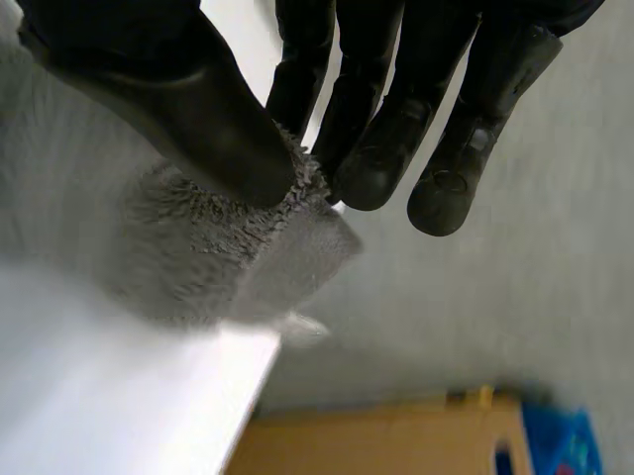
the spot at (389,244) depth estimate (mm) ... 715
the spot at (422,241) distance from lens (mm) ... 694
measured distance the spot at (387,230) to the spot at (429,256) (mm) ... 90
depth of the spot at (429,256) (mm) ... 704
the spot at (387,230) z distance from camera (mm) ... 701
